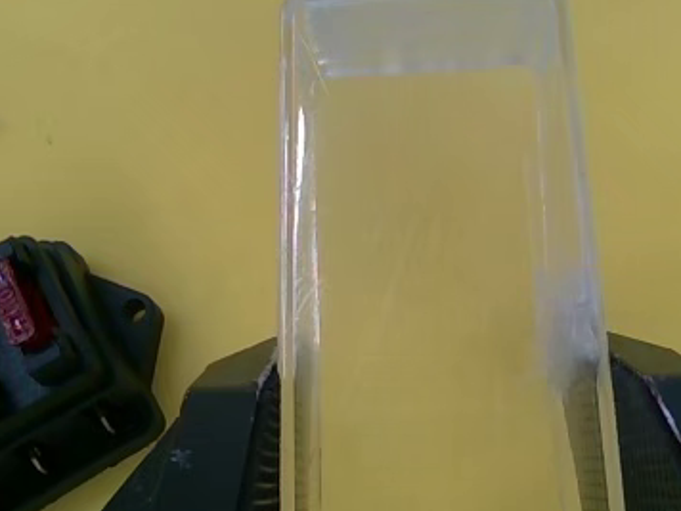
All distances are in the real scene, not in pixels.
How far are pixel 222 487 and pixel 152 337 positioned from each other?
3.94 inches

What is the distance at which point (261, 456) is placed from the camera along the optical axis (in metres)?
0.071

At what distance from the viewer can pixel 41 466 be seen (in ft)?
0.479

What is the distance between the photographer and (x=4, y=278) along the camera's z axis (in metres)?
0.144

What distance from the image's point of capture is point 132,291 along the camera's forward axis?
0.534ft

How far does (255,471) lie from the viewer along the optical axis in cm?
6.7

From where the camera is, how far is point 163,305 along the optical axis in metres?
0.171

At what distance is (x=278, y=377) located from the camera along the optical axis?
0.085 m

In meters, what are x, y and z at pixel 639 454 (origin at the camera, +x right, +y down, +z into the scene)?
(0.031, 0.020, 0.074)

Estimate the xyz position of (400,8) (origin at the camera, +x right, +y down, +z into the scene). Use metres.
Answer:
(0.009, -0.035, 0.108)

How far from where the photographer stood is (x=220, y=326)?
0.543 feet

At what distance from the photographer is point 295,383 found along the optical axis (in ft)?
0.302

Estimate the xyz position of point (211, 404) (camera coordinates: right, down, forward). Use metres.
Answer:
(-0.013, 0.015, 0.074)

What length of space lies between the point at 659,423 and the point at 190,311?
0.389 ft

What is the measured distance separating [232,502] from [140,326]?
103mm

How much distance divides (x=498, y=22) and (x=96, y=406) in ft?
0.335
